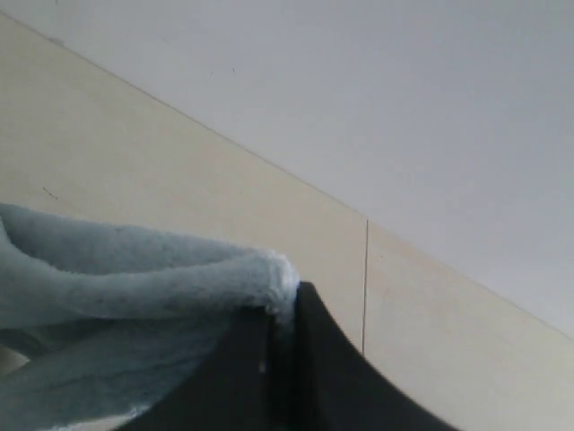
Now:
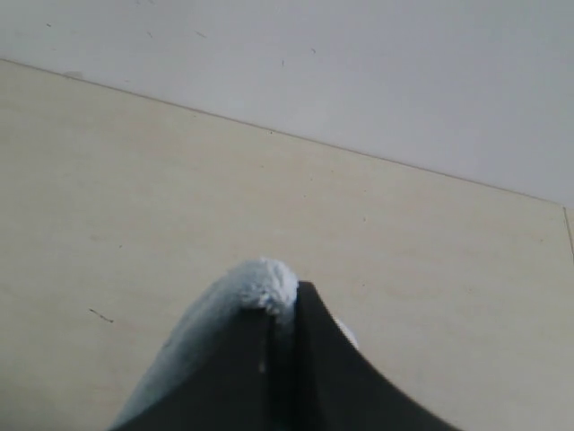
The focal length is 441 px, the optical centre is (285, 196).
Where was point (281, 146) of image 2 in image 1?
[195, 131]
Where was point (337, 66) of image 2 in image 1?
[245, 84]
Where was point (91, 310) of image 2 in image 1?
[42, 188]
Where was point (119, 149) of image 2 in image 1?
[79, 97]
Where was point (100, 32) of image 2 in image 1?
[92, 16]
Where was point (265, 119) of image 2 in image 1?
[188, 110]
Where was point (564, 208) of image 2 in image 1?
[366, 221]
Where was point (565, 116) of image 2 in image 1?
[367, 151]
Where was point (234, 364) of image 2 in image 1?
on the gripper
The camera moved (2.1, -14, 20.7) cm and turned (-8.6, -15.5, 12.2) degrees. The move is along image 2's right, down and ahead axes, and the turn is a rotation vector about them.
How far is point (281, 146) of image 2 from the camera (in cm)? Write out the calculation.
In image 1: (195, 131)
Lens distortion: small
Corrected for the turn = (195, 131) rotated by (8.6, 15.5, -12.2) degrees = (295, 72)
Parallax in y = 72 - 146 = -74 px
Pixels from centre = 72 - 196 = -124 px
Depth = (focal length * move down - pixels from centre * move ahead) / parallax = (441 * (-14) - (-124) * 20.7) / (-74) = (-6174 - (-2566.8)) / (-74) = -3607.2 / (-74) = 48.7 cm
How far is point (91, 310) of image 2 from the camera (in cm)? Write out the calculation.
In image 1: (42, 188)
Lens distortion: small
Corrected for the turn = (42, 188) rotated by (8.6, 15.5, -12.2) degrees = (175, 160)
Parallax in y = 160 - 310 = -150 px
Pixels from centre = 160 - 196 = -36 px
Depth = (focal length * move down - pixels from centre * move ahead) / parallax = (441 * (-14) - (-36) * 20.7) / (-150) = (-6174 - (-745.2)) / (-150) = -5428.8 / (-150) = 36.2 cm
